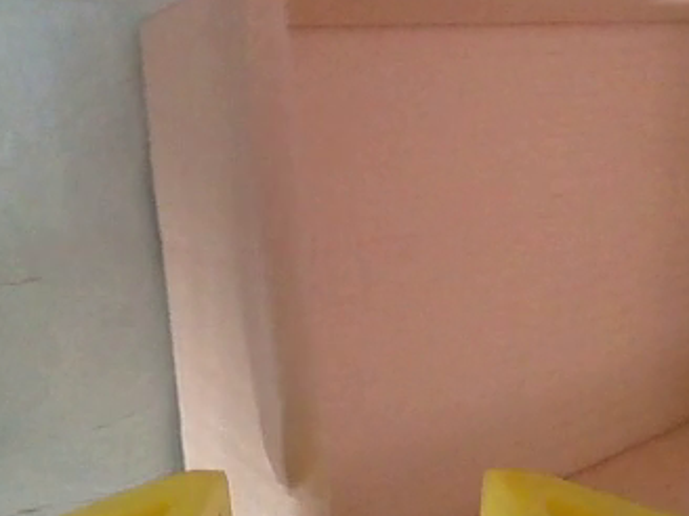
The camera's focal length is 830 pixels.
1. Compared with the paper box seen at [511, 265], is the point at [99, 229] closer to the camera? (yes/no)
Yes
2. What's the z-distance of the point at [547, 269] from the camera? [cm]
17.7
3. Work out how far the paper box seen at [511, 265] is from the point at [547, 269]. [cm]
1.1
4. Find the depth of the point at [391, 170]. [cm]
15.1
